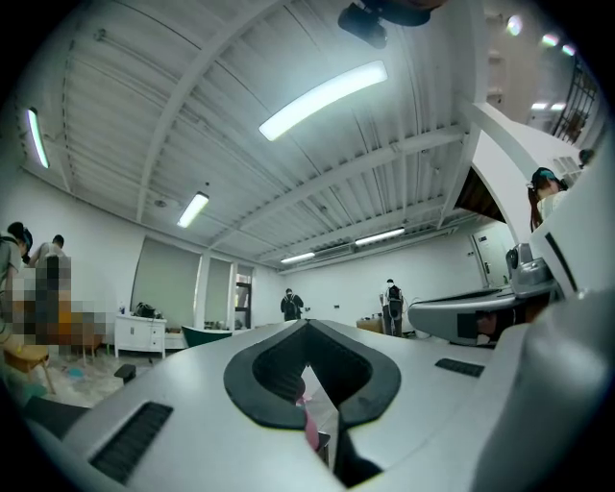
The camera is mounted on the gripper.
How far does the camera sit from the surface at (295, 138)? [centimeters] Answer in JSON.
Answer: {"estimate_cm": 147.2}
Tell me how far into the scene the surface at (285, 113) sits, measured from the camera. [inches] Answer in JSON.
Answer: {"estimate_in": 37.6}
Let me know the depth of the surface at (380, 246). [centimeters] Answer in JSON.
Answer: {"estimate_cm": 412.7}
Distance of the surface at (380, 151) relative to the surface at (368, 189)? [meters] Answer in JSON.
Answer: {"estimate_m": 0.801}
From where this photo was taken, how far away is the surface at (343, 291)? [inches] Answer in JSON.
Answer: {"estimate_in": 181.2}
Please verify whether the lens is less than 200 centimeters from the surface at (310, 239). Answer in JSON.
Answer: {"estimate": false}
